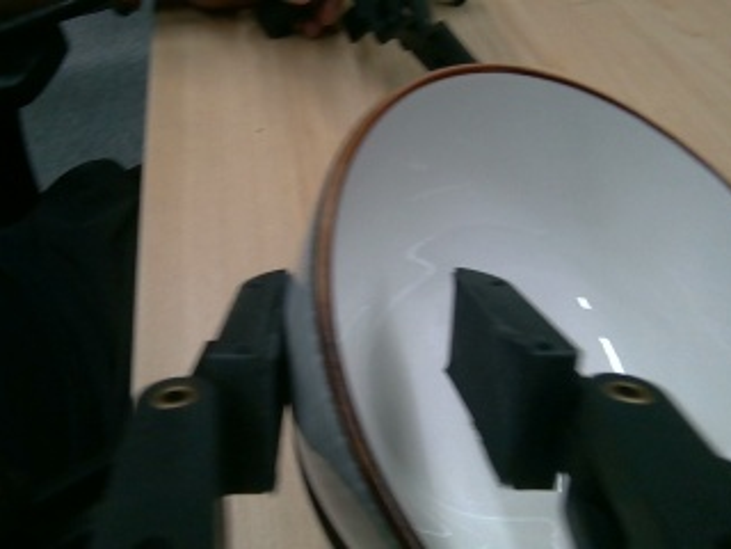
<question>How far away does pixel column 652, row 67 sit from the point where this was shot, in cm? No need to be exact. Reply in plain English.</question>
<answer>Approximately 32 centimetres.</answer>
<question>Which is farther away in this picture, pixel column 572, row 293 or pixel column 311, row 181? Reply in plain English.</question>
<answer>The more distant is pixel column 311, row 181.</answer>
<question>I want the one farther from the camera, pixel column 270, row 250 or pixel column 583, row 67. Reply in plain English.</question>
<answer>Pixel column 583, row 67 sits farther back.</answer>
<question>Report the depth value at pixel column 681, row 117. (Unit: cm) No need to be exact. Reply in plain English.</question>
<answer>Around 29 centimetres.</answer>
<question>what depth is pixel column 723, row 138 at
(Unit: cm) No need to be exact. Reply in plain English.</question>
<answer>That's 28 centimetres.</answer>
